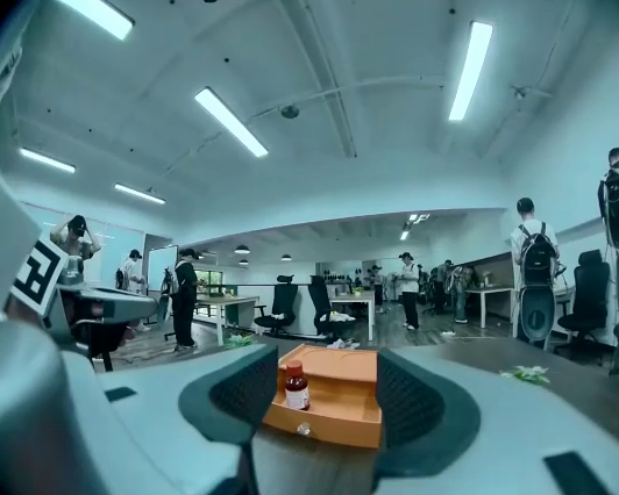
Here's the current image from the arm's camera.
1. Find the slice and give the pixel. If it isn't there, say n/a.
n/a
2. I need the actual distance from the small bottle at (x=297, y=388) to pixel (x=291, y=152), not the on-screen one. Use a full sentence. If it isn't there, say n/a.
Between the small bottle at (x=297, y=388) and pixel (x=291, y=152), the distance is 3.79 meters.
